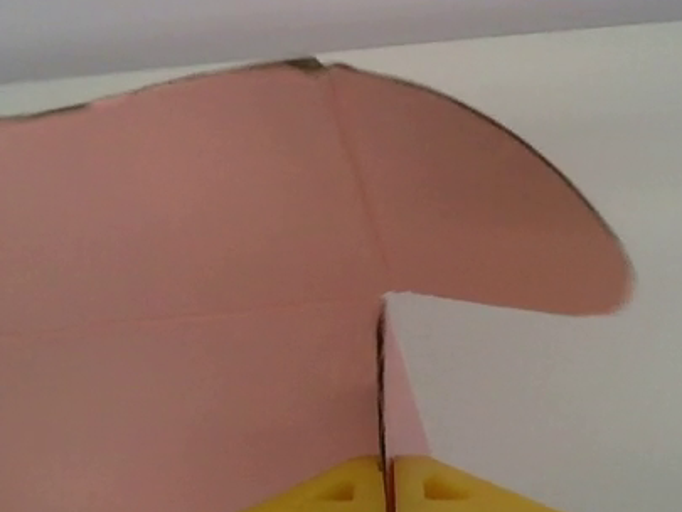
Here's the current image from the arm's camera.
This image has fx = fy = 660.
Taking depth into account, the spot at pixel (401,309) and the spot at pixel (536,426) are 7 cm apart.
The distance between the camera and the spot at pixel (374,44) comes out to 39 cm.
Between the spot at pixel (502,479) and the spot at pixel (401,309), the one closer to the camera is the spot at pixel (502,479).
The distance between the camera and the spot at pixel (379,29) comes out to 39 cm.
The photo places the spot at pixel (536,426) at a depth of 23 cm.
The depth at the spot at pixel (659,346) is 24 cm.
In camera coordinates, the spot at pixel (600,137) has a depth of 30 cm.
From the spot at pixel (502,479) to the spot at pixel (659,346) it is 8 cm.
